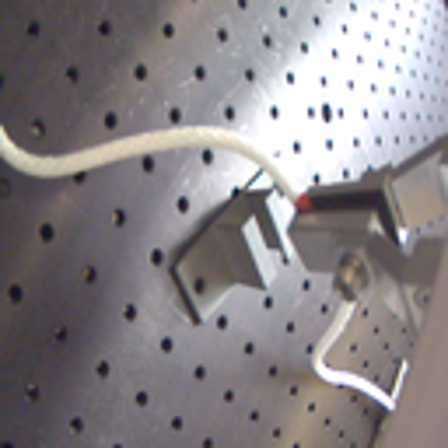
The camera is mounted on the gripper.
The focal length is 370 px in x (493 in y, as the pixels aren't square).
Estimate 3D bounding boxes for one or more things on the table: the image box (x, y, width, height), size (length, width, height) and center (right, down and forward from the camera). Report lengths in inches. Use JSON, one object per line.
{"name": "gray metal bracket", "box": [172, 189, 122, 133], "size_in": [2.3, 1.6, 1.1], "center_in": [0.4, 0.6, 7.6]}

